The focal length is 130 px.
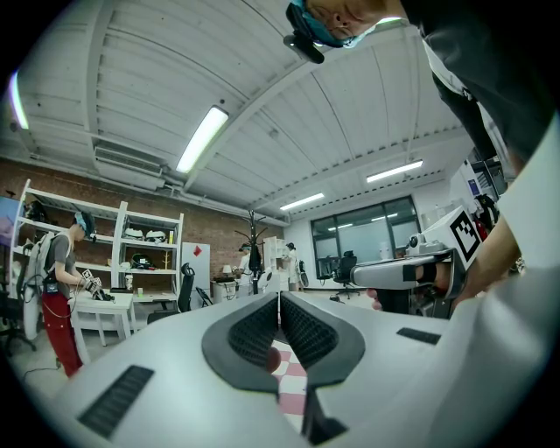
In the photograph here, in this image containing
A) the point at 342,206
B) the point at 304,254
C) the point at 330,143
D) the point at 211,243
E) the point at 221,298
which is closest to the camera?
the point at 330,143

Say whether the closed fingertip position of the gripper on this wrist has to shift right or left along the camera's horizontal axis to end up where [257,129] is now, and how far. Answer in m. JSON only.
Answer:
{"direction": "left", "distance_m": 0.277}

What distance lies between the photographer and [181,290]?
138.2 centimetres

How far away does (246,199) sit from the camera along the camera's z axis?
332.5cm

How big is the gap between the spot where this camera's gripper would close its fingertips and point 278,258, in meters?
4.21

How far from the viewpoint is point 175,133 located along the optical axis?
4.172ft

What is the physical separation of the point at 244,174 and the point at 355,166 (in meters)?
2.04

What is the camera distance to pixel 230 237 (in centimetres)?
313.3

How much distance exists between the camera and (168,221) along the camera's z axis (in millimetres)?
1698

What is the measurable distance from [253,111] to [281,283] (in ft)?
12.10

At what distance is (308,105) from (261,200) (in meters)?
2.42

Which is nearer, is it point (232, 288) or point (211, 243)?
point (232, 288)

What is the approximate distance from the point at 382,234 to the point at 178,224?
4.76 metres

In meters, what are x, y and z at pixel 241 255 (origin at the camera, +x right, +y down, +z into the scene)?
(-0.936, 0.816, 3.262)

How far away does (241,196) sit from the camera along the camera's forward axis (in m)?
3.17

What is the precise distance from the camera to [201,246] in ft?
6.72

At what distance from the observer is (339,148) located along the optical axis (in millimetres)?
1839

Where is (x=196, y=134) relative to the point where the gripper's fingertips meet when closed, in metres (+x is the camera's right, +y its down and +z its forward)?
(-0.856, -0.977, 0.972)

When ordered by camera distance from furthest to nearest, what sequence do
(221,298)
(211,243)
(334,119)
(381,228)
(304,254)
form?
(304,254) > (381,228) > (211,243) > (221,298) > (334,119)

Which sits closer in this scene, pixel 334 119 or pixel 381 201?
pixel 334 119

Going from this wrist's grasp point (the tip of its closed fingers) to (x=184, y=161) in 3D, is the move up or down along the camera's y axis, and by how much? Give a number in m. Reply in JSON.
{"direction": "up", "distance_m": 0.846}

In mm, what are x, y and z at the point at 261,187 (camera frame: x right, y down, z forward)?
(-387, -800, 2879)

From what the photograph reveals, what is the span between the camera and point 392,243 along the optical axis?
2920 millimetres

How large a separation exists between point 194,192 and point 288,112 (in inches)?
100.88

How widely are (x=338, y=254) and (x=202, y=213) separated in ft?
12.66

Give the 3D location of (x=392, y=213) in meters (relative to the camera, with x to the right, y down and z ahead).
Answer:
(3.230, -0.292, 3.052)

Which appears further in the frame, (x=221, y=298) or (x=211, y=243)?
(x=211, y=243)
